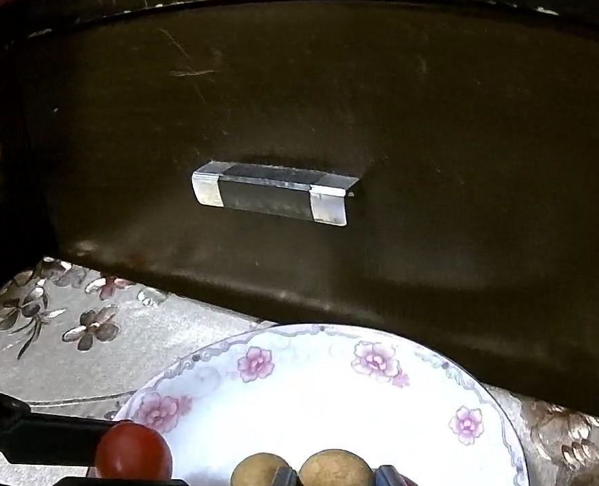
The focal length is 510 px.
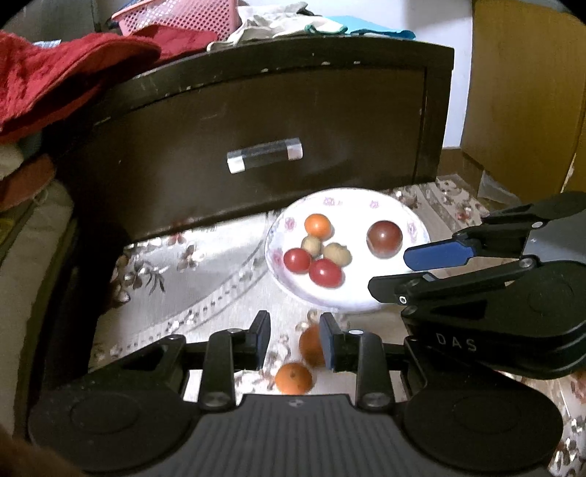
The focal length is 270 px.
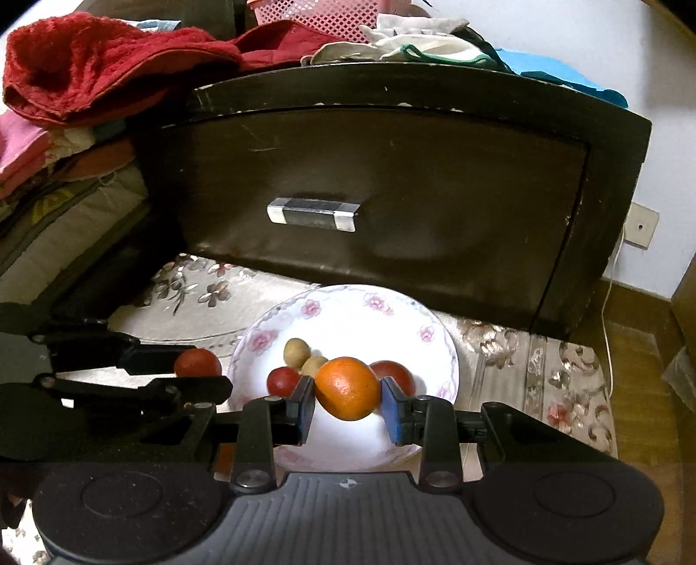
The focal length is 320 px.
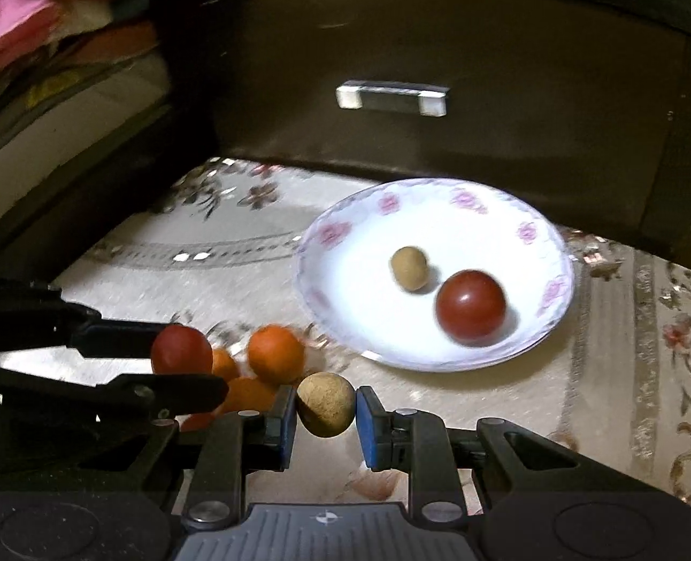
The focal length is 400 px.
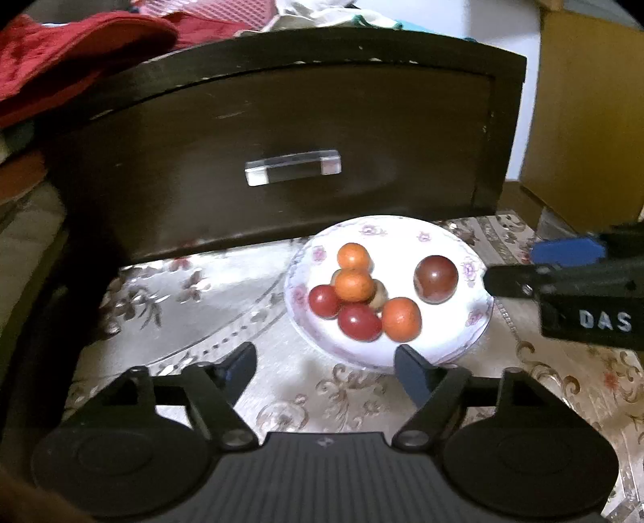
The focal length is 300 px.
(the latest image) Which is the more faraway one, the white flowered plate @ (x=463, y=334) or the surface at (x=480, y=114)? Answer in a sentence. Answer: It would be the surface at (x=480, y=114).
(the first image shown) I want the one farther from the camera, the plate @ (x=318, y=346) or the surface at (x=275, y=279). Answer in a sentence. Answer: The surface at (x=275, y=279) is more distant.
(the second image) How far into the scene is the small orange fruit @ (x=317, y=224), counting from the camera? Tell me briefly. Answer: Approximately 30.7 cm.
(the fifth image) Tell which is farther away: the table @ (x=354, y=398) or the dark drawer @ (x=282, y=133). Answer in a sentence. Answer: The farther one is the dark drawer.
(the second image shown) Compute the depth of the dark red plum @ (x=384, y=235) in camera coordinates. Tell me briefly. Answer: Somewhere near 27.1 cm.
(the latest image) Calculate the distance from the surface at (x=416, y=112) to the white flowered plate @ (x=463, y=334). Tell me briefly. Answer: Close to 21.4 cm.
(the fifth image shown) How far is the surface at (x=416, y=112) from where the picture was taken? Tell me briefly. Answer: Maybe 25.5 cm.
